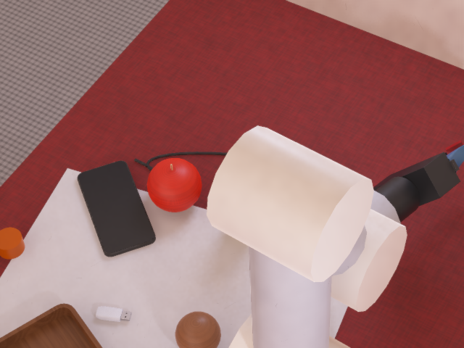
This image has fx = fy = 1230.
[request] does the phone at (116, 209) sit further than 0.9 metres away from the lens
Yes or no?
[reply] Yes.
[request] Seen from the camera, which is farther off, point (256, 276) or the cylinder at (11, 243)? Use a full sentence.
[reply] Comparing how far point (256, 276) and the cylinder at (11, 243) are from the camera, the farther is the cylinder at (11, 243).
[request] What's the depth to the plug at (112, 314)? Use a full sentence.
[reply] The distance from the camera to the plug at (112, 314) is 1.57 metres.
